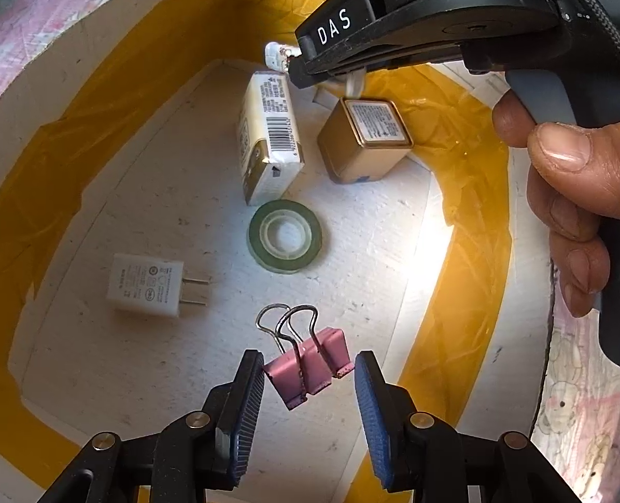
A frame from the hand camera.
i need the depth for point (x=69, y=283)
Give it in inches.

about 6.1 inches

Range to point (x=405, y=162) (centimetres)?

about 26.5 centimetres

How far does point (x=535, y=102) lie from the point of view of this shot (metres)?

about 0.067 metres

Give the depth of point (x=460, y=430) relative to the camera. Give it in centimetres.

about 11.7 centimetres

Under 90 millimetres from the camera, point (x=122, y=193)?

no

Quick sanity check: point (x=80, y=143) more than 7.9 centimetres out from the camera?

yes

